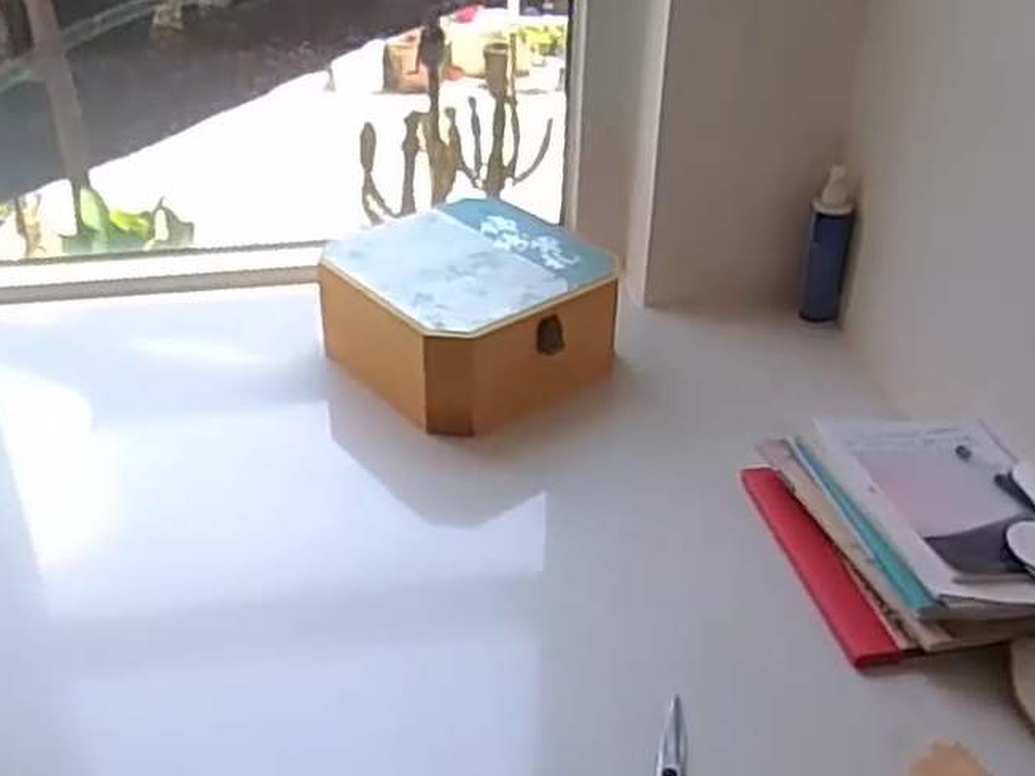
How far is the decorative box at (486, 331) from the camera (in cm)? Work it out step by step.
Edges: (320, 316), (617, 316)
Physical size ≈ 29.7 cm
Size in pixels = 617 − 320 = 297 px
Focal length ≈ 1070 px
Depth = focal length × physical size ÷ size in pixels = 1070 × 29.7 ÷ 297 = 107.0 cm
